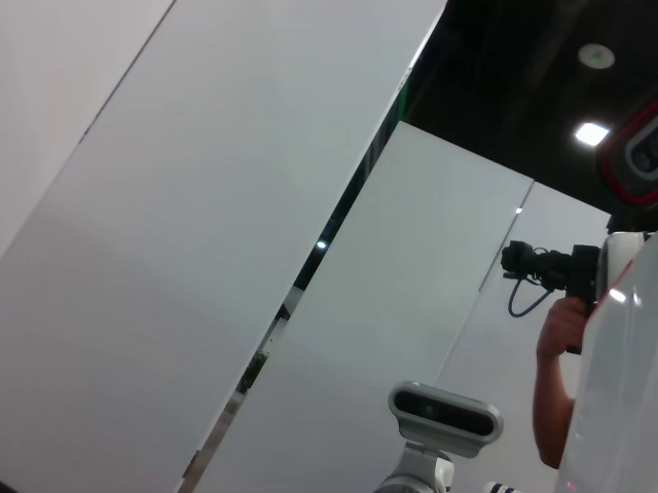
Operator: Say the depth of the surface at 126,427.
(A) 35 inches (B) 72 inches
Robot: A
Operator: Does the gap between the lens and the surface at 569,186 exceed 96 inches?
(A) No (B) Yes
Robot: B
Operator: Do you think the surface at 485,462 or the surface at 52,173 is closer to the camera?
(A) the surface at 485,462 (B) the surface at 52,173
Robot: B
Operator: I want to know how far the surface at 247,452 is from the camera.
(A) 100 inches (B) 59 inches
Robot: B
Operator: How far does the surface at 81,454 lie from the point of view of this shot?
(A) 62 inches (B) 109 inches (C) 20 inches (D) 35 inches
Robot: D
